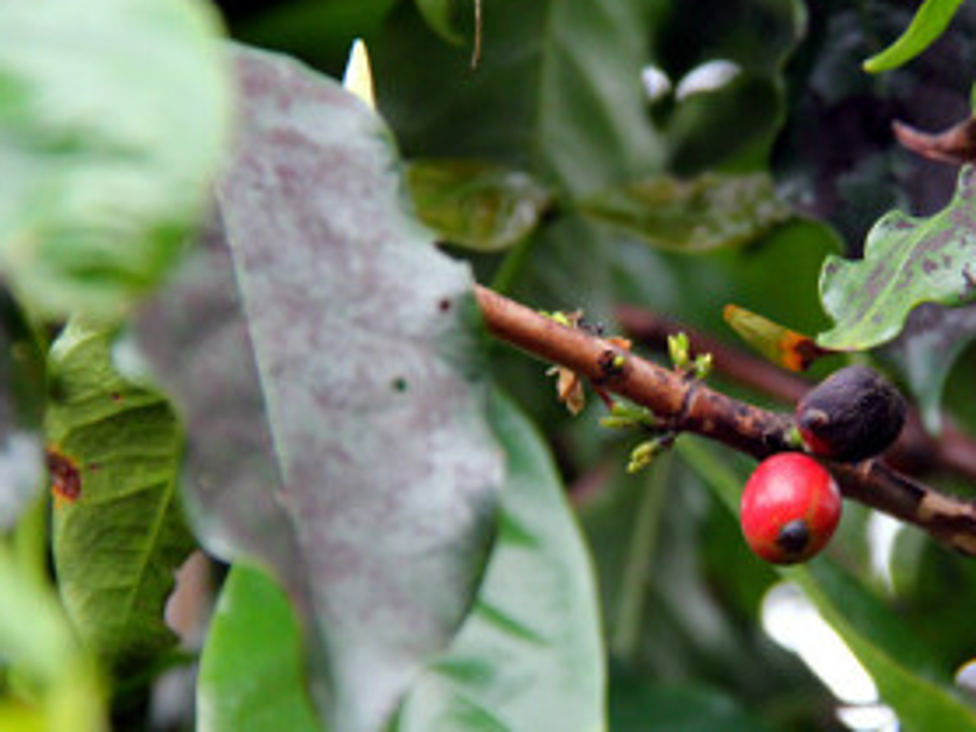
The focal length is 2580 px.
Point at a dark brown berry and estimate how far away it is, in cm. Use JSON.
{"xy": [851, 415], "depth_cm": 36.1}
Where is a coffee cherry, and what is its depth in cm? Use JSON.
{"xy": [788, 509], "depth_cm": 36.5}
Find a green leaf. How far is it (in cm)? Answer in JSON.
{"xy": [330, 401], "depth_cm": 32.7}
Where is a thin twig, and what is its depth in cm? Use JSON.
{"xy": [855, 478], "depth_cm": 37.2}
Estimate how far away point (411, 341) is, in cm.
33.0
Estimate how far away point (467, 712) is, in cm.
44.8
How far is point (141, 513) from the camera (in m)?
0.390
